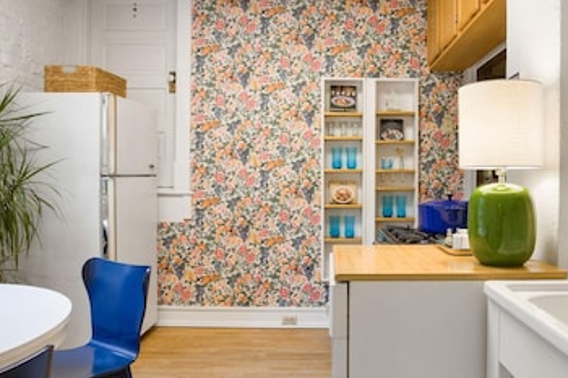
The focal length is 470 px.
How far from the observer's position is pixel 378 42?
147 inches

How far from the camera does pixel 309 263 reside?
3.83 m

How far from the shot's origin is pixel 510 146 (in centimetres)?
138

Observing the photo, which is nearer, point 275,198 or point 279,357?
point 279,357

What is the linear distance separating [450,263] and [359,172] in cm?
222

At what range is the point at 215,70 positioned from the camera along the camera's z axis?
3.84 metres

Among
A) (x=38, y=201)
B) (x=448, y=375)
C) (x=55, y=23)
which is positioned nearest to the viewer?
(x=448, y=375)

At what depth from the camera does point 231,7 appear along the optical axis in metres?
3.81

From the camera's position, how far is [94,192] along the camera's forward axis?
313 cm

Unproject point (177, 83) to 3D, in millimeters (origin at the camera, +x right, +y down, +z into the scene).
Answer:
(-852, -863, 3873)

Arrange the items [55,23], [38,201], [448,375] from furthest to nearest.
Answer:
[55,23] → [38,201] → [448,375]

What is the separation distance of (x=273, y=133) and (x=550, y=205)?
2582 millimetres

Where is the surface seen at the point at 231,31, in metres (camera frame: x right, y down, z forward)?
(-0.42, -1.28, 3.82)

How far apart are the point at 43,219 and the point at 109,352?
1465 millimetres

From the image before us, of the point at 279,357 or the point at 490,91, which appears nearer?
the point at 490,91

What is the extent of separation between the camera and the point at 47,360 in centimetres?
103

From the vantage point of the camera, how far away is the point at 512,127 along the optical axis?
4.54ft

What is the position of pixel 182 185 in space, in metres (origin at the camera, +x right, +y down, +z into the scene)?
(-0.82, -0.03, 3.92)

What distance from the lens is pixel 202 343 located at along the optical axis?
350cm

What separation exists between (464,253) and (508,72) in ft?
2.48

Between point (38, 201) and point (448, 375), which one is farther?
point (38, 201)

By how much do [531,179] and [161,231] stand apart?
300 centimetres

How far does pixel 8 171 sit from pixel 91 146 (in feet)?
1.55
